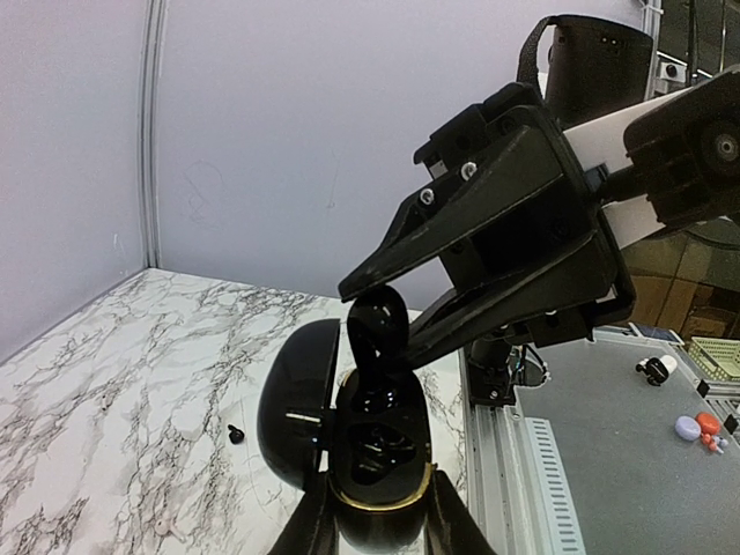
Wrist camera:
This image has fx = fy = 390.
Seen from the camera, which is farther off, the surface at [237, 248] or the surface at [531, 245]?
Probably the surface at [237, 248].

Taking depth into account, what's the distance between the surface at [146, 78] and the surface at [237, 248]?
It comes to 0.455 meters.

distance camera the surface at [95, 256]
The depth is 0.663 meters.

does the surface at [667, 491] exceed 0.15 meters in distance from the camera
Yes.

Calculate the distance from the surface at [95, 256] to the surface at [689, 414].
The distance is about 1.169 meters.

